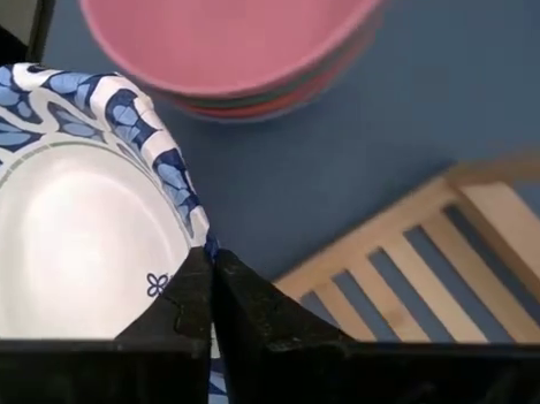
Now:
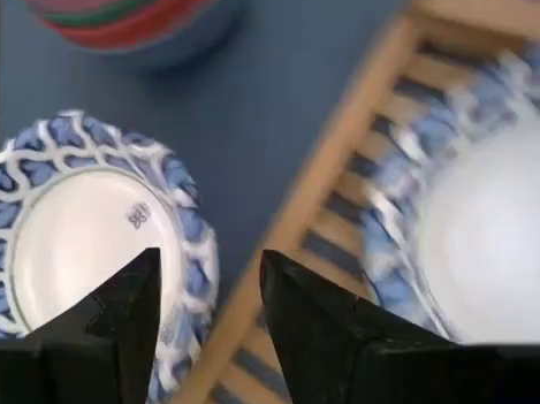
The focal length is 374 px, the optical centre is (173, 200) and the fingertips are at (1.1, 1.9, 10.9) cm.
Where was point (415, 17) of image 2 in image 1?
[450, 185]
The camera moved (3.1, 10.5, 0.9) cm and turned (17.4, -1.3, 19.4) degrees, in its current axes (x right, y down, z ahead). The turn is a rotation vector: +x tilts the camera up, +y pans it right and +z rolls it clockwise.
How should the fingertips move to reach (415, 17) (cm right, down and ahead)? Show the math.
In image 1: (450, 185)
Lens distortion: small
Without the rotation = (450, 185) rotated by (-17.4, 1.3, -19.4) degrees = (460, 203)
Parallax in y = 203 - 17 = 186 px
Pixels from centre = 203 - 200 = 3 px
Depth = (focal length * move down - pixels from centre * move ahead) / parallax = (374 * 10.5 - 3 * 0.9) / 186 = (3927 - 2.7) / 186 = 3924.3 / 186 = 21.1 cm
Right of the camera ≈ 13.8 cm
Down from the camera ≈ -10.5 cm
From the fingertips = (right, down, depth) - fingertips = (13.8, -10.5, 21.1) - (1.1, 1.9, 10.9) = (12.7, -12.4, 10.2) cm
Is that point where the fingertips would close? no
